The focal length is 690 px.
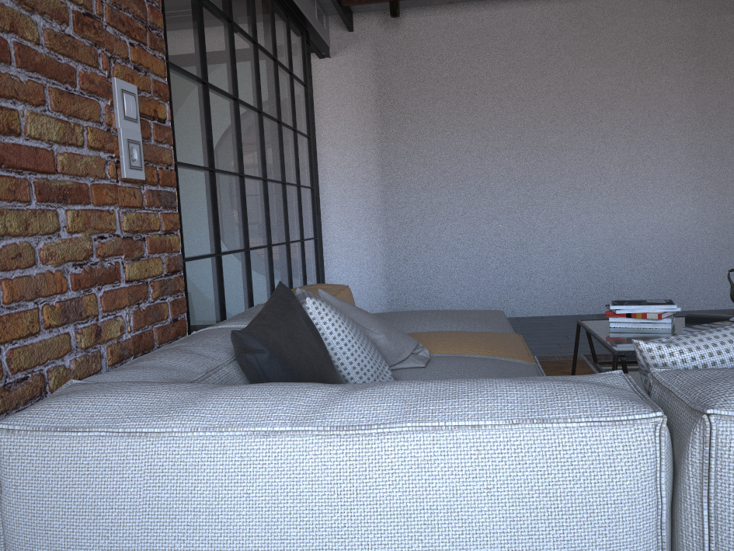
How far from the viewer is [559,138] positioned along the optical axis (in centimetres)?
591

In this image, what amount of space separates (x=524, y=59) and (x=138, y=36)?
4570 millimetres

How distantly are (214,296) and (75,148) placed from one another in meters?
1.47

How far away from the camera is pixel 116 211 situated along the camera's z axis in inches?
69.6

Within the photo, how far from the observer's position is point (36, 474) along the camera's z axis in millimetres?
1047

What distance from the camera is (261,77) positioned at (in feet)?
12.9

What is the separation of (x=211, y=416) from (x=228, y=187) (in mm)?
2336

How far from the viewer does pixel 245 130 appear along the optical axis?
11.7 ft

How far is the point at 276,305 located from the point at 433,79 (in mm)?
4605

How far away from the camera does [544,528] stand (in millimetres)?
943

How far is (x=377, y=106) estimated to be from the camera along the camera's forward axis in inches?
239

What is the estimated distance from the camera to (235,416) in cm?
106

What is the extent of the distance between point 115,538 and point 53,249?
2.32 ft

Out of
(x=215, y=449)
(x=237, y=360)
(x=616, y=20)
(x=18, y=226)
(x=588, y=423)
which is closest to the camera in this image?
(x=588, y=423)

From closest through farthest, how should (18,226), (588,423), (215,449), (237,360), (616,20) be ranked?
(588,423)
(215,449)
(18,226)
(237,360)
(616,20)

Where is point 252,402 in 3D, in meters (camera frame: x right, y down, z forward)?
(-0.18, 0.20, 1.09)

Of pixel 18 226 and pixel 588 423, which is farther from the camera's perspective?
pixel 18 226

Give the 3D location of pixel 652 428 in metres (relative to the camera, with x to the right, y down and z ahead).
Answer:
(0.39, 0.21, 0.94)

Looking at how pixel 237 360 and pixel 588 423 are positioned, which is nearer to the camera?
pixel 588 423

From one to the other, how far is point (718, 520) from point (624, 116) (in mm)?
5438

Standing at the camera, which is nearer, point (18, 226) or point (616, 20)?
point (18, 226)

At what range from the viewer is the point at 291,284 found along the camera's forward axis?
4375mm

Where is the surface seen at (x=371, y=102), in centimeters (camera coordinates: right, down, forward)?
(4, -152, 608)
